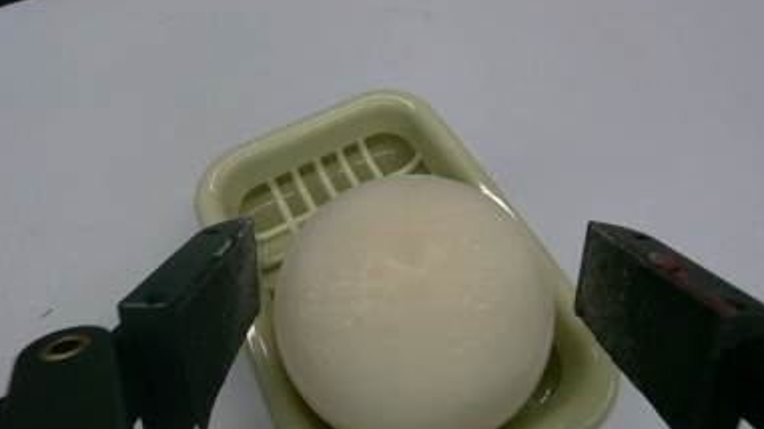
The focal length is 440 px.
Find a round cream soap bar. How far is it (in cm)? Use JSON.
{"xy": [414, 317], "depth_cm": 9.4}
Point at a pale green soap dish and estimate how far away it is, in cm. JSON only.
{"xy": [379, 135], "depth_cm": 15.7}
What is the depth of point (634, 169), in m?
0.17
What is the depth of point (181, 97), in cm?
19.8
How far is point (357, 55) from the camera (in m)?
0.21
